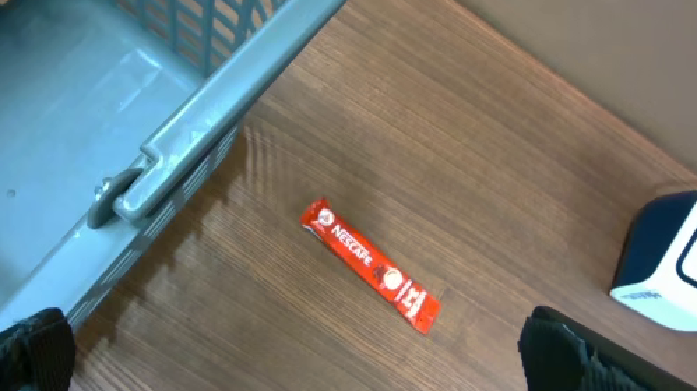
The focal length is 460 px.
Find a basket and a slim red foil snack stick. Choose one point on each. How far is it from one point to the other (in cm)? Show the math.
Basket: pixel (73, 45), depth ≈ 40.4 cm
Slim red foil snack stick: pixel (415, 303), depth ≈ 41.7 cm
Gap across the image ≈ 38.8 cm
Depth gap = 41.7 - 40.4 = 1.3 cm
Distance = √(gap across the image² + depth gap²) = √(38.8² + 1.3²) = 38.8 cm
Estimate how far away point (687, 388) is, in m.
0.062
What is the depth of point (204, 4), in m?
0.319
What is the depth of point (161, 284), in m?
0.395
